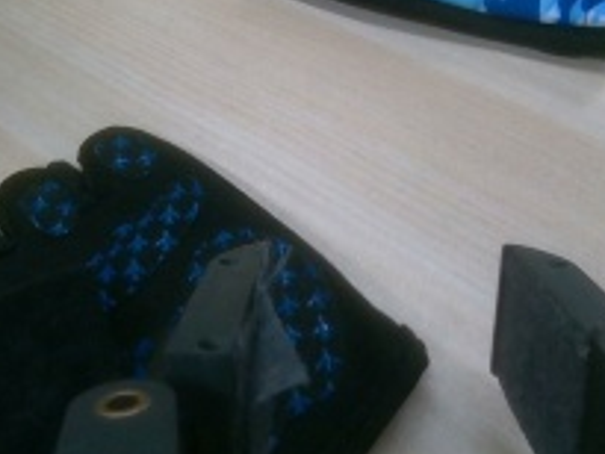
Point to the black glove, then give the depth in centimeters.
column 69, row 296, 13.7 centimetres
